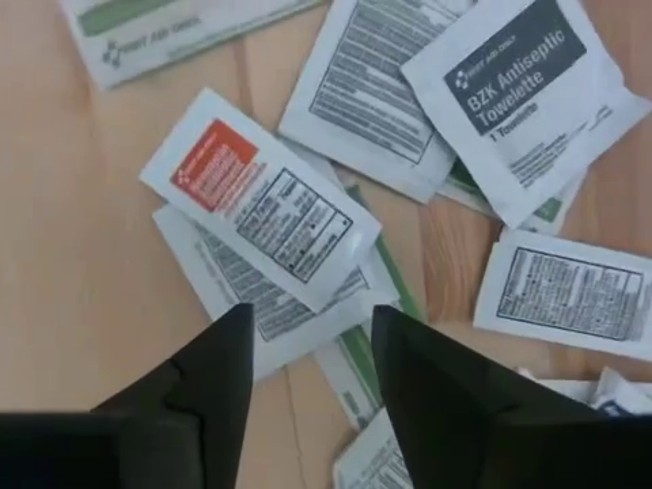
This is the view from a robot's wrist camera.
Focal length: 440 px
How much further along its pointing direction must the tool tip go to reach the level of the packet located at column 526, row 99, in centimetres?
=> Something like 3.3 centimetres.
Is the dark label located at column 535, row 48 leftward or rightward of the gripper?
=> Right, that's it.
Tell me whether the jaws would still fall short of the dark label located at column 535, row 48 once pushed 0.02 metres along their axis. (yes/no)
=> yes
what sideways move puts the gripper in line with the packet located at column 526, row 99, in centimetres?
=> It's 6.0 centimetres right.
